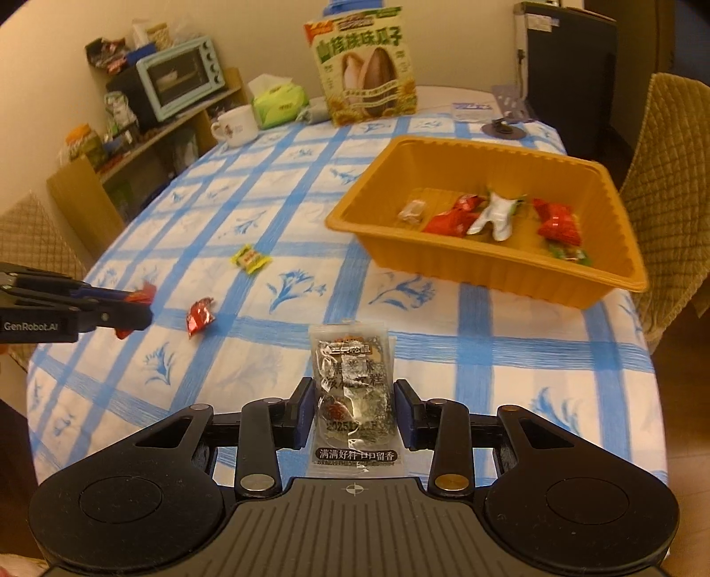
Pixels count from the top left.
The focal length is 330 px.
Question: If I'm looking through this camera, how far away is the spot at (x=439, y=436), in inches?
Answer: 2.9

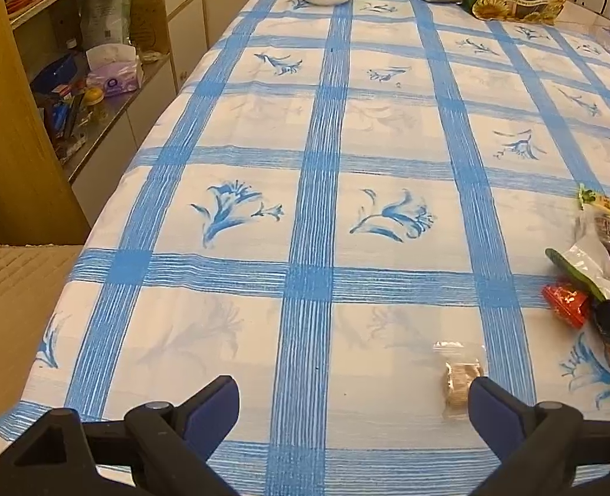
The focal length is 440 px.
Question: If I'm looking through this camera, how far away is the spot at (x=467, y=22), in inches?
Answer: 22.3

